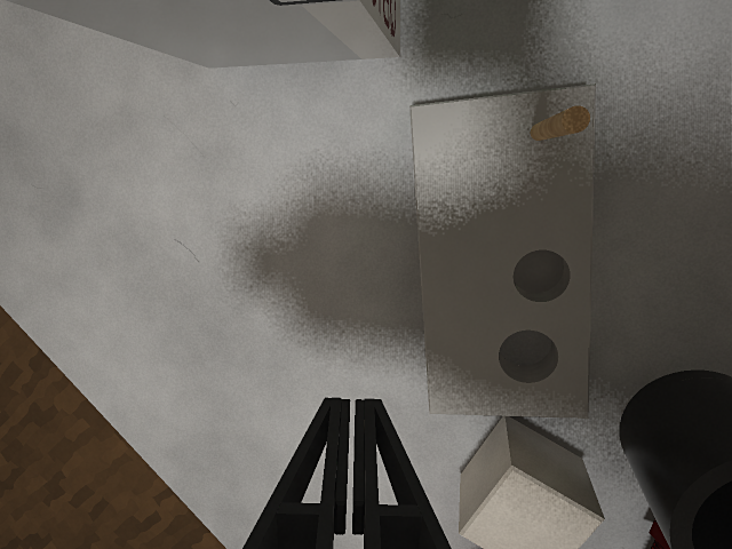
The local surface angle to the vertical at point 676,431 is 1°.
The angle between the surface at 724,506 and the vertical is 1°.
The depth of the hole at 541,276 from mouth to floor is 1 cm.
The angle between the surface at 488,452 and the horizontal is 90°.
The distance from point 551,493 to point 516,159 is 10 cm.
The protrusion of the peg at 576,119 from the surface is 5 cm.
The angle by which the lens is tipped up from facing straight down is 19°.
